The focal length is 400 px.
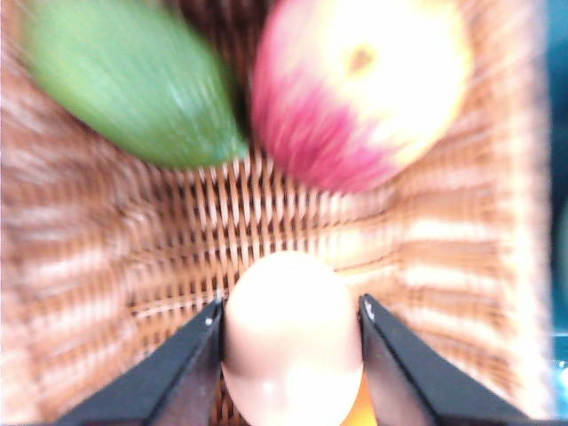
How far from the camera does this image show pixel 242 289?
11.5 cm

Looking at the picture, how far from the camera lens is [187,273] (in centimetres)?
19.2

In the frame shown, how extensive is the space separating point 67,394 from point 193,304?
0.200 feet

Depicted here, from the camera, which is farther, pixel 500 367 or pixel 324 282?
pixel 500 367

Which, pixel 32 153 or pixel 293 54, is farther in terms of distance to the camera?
pixel 32 153

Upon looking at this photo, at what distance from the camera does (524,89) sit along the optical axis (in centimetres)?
14.9

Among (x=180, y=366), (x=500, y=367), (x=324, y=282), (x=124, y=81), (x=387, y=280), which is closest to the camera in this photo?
(x=180, y=366)

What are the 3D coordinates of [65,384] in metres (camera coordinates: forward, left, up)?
(0.153, 0.087, -0.065)

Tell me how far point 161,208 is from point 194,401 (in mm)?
114

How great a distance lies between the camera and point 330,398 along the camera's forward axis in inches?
4.23

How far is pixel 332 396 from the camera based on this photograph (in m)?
0.108

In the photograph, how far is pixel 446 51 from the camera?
13.1 cm

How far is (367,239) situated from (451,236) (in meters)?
0.042

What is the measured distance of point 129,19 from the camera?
13.1cm

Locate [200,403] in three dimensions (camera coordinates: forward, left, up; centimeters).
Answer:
(9.5, 2.2, -4.5)

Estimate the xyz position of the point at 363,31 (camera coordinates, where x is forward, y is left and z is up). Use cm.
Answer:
(12.7, -2.1, 5.7)

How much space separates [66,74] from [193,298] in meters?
0.108

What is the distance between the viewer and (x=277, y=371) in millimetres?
105

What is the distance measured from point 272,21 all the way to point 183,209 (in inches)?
3.80

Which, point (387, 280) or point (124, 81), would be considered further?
point (387, 280)

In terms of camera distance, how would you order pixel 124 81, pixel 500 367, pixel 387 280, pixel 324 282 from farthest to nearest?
1. pixel 387 280
2. pixel 500 367
3. pixel 124 81
4. pixel 324 282

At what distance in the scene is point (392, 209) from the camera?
0.199 m
